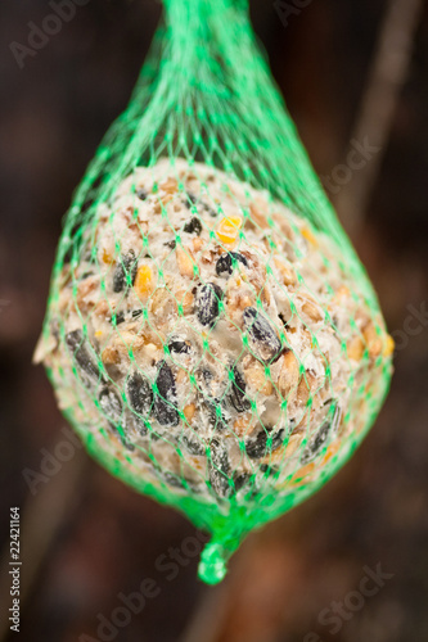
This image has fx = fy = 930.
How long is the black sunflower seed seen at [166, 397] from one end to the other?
1.2 cm
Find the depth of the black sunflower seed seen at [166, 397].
17.3 cm
